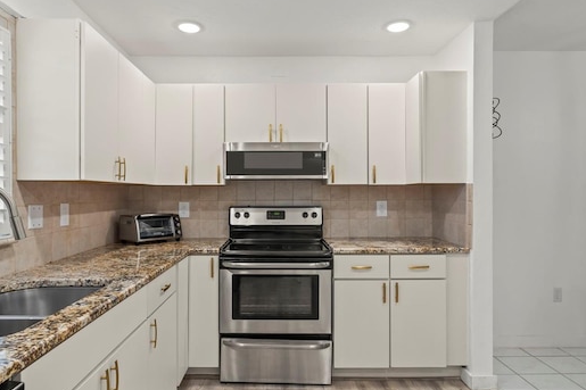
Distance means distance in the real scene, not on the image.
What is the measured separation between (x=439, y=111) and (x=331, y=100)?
2.52 ft

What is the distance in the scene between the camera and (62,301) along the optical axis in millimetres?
1651

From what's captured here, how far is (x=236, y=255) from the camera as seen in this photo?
2.63 m

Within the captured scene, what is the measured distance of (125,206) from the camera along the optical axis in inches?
127

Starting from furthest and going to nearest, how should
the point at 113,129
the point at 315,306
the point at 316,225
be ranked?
the point at 316,225 > the point at 315,306 > the point at 113,129

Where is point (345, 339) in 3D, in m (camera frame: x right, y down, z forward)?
(0.35, 0.97, 2.63)

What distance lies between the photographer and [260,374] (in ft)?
8.46

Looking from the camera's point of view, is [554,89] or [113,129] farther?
[554,89]

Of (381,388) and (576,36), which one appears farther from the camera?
(576,36)

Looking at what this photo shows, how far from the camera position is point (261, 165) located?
289 cm

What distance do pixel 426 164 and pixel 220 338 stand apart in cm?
183

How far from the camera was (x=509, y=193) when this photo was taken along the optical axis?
329 centimetres

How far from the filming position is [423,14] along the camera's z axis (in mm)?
2492

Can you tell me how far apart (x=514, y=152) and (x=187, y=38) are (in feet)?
9.03

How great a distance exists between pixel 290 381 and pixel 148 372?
110cm

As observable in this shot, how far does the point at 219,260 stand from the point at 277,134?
102 centimetres

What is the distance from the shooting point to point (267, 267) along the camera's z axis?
2.60 m

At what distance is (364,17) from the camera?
8.29 ft

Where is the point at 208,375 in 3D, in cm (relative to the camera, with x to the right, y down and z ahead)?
(-58, 125, 270)

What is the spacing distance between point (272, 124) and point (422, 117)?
3.50 ft

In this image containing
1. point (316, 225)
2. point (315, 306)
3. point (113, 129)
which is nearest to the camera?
point (113, 129)

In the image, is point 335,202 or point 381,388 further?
point 335,202

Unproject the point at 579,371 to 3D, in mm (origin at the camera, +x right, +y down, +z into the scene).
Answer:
(2059, 1268, 2828)
